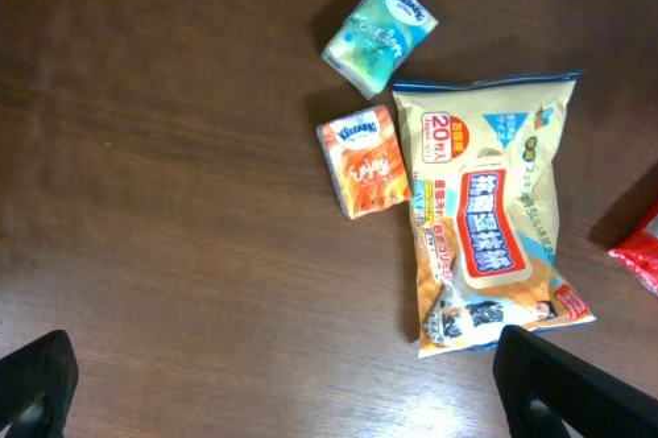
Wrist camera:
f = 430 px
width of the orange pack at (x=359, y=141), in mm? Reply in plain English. I'd say 52 millimeters.
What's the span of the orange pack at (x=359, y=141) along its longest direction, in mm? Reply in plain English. 74 millimeters, roughly.
